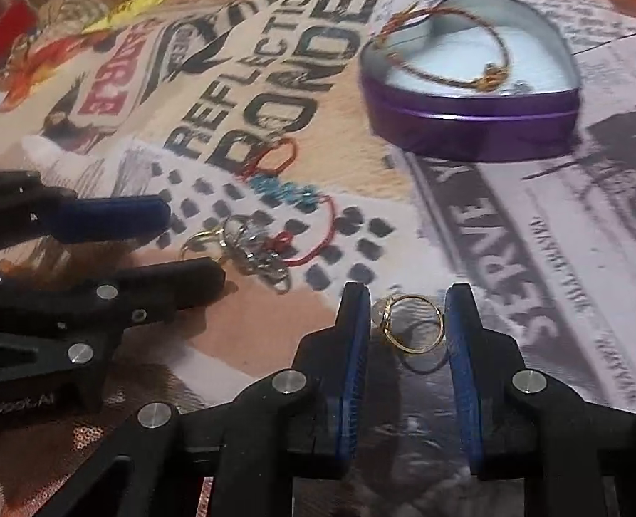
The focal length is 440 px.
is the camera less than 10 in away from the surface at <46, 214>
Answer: yes
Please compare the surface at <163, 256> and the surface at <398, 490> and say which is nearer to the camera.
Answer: surface at <398, 490>
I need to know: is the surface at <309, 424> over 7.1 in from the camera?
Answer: no
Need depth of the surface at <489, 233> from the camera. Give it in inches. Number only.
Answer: 5.9
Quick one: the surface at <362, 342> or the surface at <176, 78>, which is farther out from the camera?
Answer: surface at <176, 78>
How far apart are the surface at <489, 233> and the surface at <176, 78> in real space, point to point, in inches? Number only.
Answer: 8.6
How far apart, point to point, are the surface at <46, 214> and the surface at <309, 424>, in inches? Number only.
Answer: 5.4
